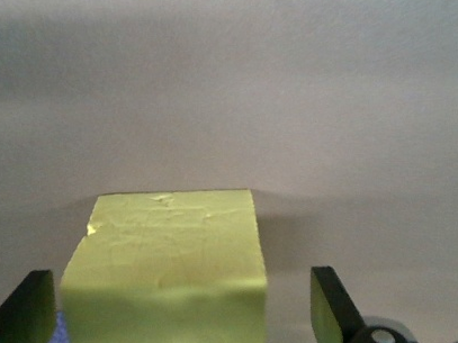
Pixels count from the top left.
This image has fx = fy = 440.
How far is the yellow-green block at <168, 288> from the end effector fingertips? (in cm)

The fingertips are 4.3 centimeters from the yellow-green block at <168, 288>.

